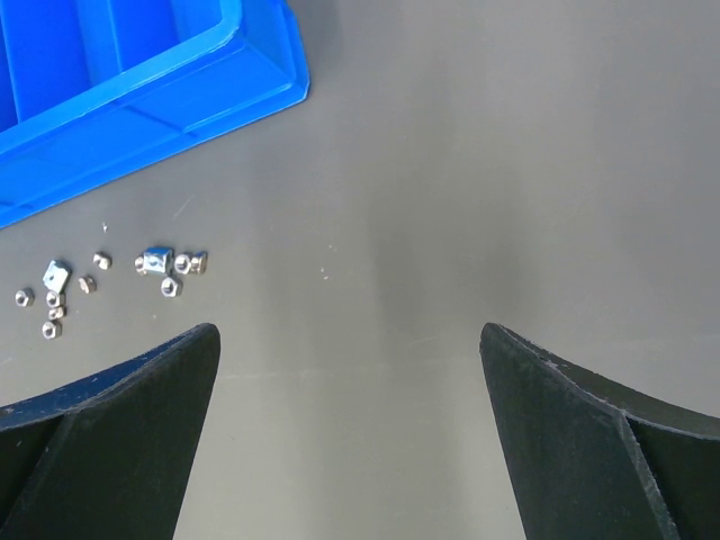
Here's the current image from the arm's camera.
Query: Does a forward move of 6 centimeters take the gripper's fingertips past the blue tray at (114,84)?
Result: no
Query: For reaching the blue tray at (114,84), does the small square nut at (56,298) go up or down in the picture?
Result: up
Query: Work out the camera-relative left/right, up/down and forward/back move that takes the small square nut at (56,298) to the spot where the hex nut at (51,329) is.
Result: 0.9 centimeters left, 2.4 centimeters down and 0.6 centimeters forward
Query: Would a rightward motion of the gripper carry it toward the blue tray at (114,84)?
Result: no
